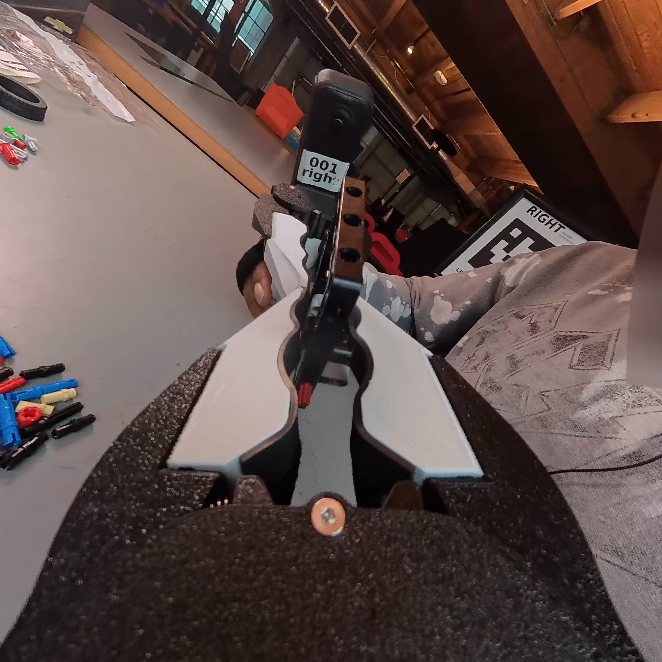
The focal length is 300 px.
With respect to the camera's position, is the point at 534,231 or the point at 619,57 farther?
the point at 619,57

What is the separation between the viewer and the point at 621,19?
2.691 m

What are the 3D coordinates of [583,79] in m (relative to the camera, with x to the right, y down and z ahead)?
(2.654, -2.646, 3.132)

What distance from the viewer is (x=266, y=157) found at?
0.885 meters

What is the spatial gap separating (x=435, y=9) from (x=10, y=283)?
4.255 metres

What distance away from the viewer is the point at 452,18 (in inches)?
113.24

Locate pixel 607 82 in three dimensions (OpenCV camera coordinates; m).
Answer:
(2.906, -2.624, 3.143)

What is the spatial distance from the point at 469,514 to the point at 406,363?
4.3 centimetres

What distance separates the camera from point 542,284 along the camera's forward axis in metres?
0.349

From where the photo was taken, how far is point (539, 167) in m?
3.629

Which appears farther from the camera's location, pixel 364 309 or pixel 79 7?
pixel 79 7

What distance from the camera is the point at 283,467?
0.076 metres

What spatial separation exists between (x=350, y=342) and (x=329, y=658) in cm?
9.0

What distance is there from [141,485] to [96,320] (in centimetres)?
17.2

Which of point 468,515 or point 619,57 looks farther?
point 619,57

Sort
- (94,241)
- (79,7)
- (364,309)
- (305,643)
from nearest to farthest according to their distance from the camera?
(305,643), (364,309), (94,241), (79,7)

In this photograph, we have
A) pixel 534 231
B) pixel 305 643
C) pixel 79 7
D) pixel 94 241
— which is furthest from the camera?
pixel 534 231

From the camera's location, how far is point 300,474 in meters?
0.220

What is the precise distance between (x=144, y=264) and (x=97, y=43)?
54.9 centimetres

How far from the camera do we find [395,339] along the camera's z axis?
0.102m

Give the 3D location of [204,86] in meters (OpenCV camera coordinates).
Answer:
(-0.436, -0.840, 0.997)

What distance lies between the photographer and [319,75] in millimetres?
197

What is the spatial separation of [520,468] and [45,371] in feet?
0.642
